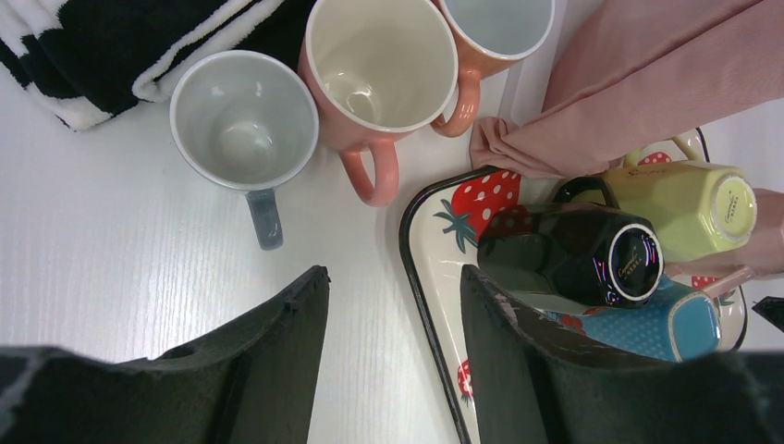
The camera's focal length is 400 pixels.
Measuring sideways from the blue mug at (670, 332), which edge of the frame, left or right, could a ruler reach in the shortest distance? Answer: Right.
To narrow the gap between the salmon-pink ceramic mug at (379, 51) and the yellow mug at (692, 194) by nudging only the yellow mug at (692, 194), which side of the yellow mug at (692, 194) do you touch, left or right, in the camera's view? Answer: Right.
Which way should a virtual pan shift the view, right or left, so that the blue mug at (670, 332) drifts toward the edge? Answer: Left.
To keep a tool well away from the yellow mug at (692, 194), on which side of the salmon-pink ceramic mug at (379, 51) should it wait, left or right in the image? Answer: Left.
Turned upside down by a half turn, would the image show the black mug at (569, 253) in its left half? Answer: Yes.
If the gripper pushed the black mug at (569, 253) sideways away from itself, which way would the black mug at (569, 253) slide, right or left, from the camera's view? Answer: Right.
